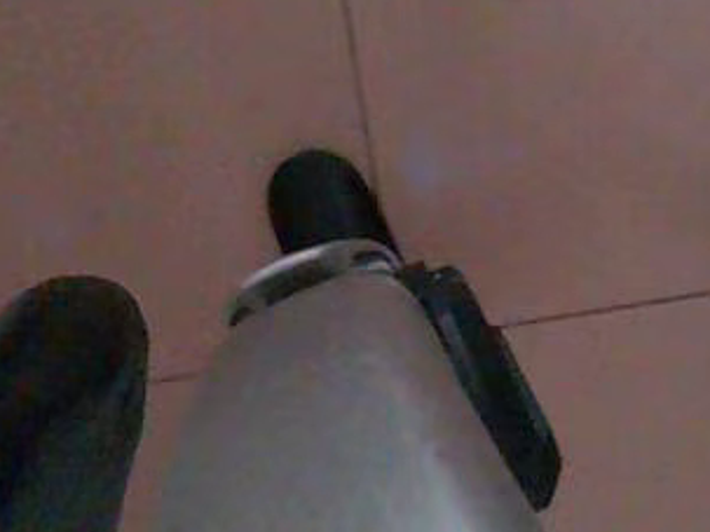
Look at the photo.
The distance separating the surface at (x=1, y=373) and the surface at (x=561, y=80) is roughly 21.9 in.
Depth comparison of the surface at (x=1, y=373) and the surface at (x=308, y=420): the farther is the surface at (x=308, y=420).
The camera sees the surface at (x=113, y=371) at a depth of 3.5 in.
Between the surface at (x=622, y=186) and the surface at (x=62, y=322), the nearer to the camera turns out to be the surface at (x=62, y=322).
The camera sees the surface at (x=561, y=80) at a depth of 23.5 in.
By my estimate, the surface at (x=52, y=36) is 24.0 in from the camera.
